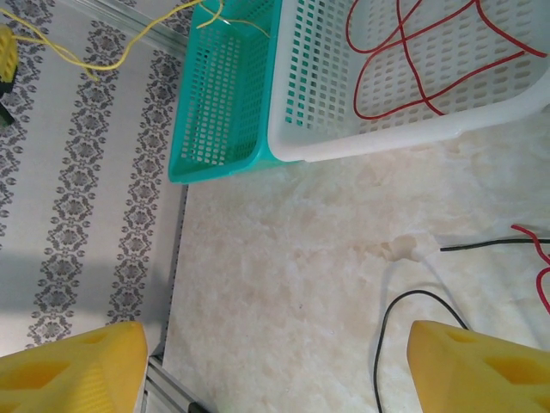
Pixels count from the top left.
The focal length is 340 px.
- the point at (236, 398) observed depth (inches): 19.8
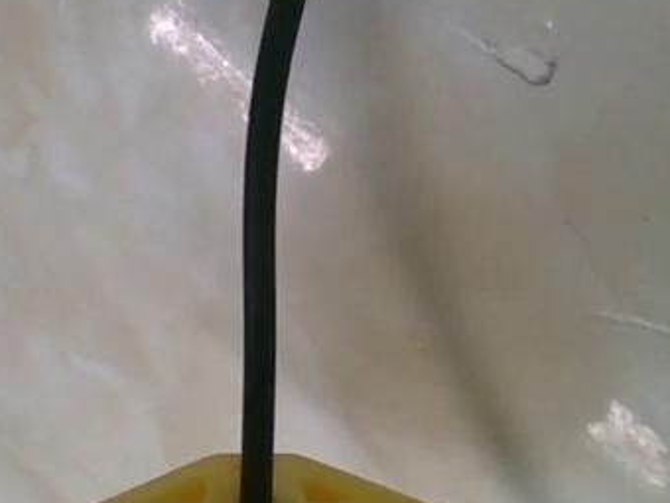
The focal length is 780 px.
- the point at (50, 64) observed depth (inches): 3.8
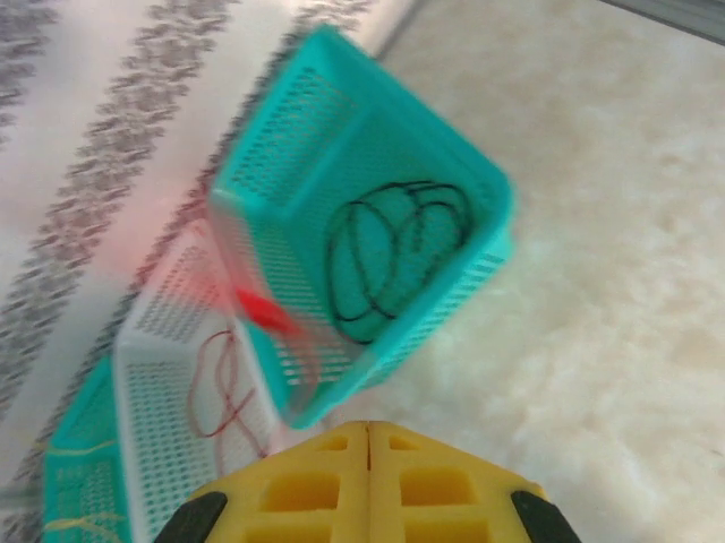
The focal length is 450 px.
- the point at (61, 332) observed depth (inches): 26.2
